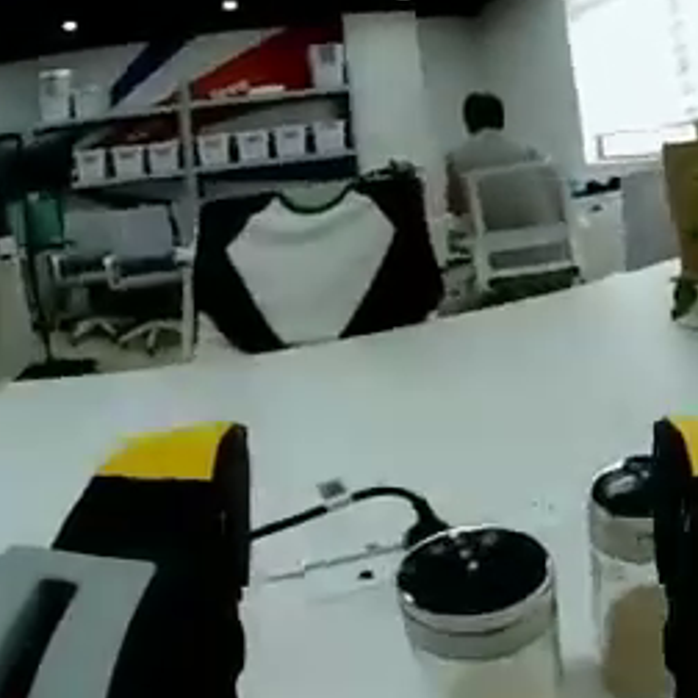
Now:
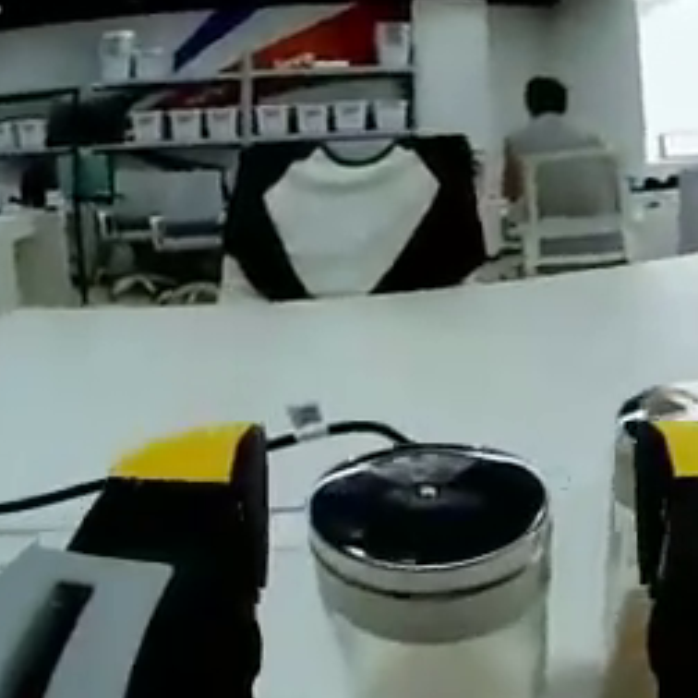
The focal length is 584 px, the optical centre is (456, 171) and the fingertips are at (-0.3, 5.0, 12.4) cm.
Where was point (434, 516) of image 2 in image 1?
[487, 584]
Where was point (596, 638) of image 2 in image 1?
[591, 636]
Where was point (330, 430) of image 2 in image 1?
[354, 498]
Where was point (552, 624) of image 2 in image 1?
[562, 631]
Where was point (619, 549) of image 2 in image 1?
[599, 567]
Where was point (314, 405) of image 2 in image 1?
[337, 480]
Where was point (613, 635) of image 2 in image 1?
[605, 632]
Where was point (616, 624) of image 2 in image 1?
[606, 622]
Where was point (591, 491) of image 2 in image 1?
[573, 516]
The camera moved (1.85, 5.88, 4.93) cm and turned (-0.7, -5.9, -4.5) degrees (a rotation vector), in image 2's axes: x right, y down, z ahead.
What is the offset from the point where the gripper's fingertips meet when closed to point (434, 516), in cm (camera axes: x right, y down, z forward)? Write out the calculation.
Match in image 1: (487, 584)
Lens distortion: significant, but it mostly cancels in the depth
With the camera's turn undone = (487, 584) rotated by (0.7, 5.9, 4.5) degrees = (515, 580)
Parallax in x = 515 - 434 = 81 px
Pixels from centre = 515 - 456 = 59 px
Depth = (focal length · move right - pixels from centre · move ahead) / parallax = (584 · 1.85 - 59 · 4.93) / 81 = (1080.4 - 290.87) / 81 = 789.53 / 81 = 9.7 cm
Right of the camera ≈ -0.4 cm
Down from the camera ≈ 6.6 cm
From the fingertips = (right, down, depth) - fingertips = (-0.4, 6.6, 9.7) - (-0.3, 5.0, 12.4) = (-0.1, 1.6, -2.7) cm
Would closing now pinch that exact spot? maybe
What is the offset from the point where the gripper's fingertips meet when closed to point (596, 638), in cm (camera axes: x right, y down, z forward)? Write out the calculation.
Match in image 1: (591, 636)
Lens distortion: too large to triangulate
Depth ≈ 17.4 cm
Right of the camera ≈ 5.7 cm
Down from the camera ≈ 18.8 cm
From the fingertips = (right, down, depth) - fingertips = (5.7, 18.8, 17.4) - (-0.3, 5.0, 12.4) = (6.0, 13.8, 5.0) cm
Would closing now pinch that exact spot? no
